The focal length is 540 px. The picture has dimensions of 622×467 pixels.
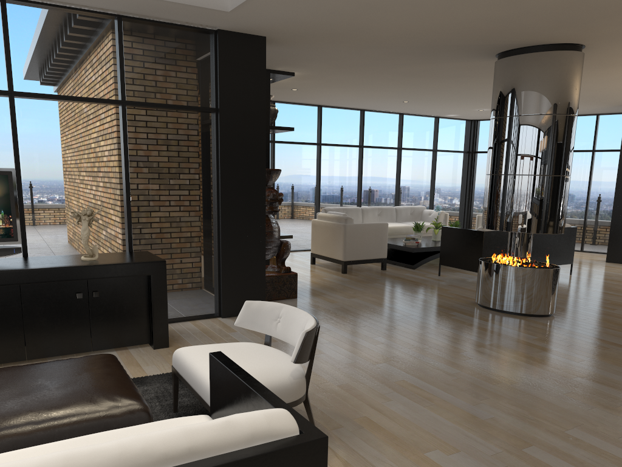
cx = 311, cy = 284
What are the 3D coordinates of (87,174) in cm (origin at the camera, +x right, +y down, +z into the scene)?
(-195, -96, 467)

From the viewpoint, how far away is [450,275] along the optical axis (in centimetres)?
809

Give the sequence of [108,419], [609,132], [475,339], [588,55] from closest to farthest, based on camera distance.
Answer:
[108,419]
[475,339]
[588,55]
[609,132]

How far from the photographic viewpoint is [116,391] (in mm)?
2409

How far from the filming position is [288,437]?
4.72 feet

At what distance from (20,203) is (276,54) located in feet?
10.2

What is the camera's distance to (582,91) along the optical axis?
795 centimetres

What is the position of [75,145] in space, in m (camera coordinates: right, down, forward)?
(-2.02, -1.19, 4.58)

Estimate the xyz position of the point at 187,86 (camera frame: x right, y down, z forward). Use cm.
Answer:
(-114, -183, 496)

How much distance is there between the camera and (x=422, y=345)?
185 inches

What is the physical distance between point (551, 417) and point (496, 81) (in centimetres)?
384

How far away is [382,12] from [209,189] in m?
2.22

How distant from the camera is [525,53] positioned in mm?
5370

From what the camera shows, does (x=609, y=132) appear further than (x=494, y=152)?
Yes

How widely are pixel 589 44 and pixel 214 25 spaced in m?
3.58

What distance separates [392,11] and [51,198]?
3221 mm

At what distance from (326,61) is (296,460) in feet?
18.7

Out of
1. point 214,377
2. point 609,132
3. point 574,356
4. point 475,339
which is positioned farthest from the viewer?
point 609,132

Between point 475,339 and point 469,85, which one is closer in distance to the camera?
point 475,339

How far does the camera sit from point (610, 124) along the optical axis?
34.4ft

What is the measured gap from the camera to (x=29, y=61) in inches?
170

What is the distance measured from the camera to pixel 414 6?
417 cm

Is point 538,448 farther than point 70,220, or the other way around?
point 70,220
